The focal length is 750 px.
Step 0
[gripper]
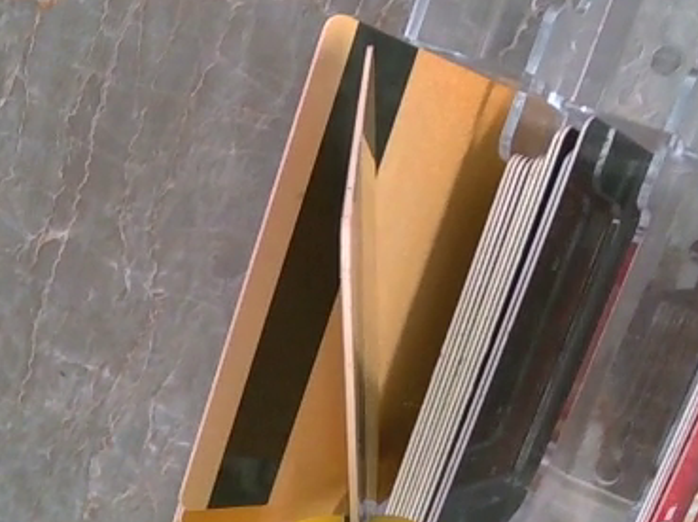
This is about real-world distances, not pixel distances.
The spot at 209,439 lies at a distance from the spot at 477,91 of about 7.6 cm.
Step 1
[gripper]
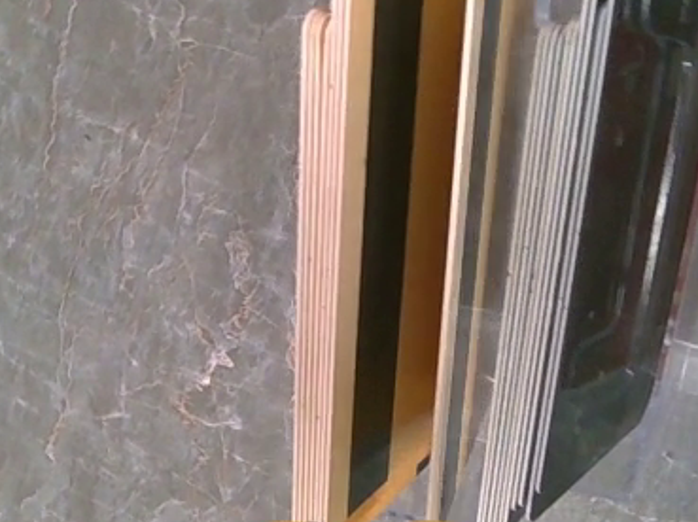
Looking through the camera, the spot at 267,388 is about 26.2 cm away.
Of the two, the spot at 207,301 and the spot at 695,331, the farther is the spot at 207,301.
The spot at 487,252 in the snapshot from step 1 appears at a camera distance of 11.1 cm.
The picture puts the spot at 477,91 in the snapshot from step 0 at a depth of 12.7 cm.
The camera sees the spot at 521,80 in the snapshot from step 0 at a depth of 21.7 cm.
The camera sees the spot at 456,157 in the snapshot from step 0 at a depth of 12.9 cm.
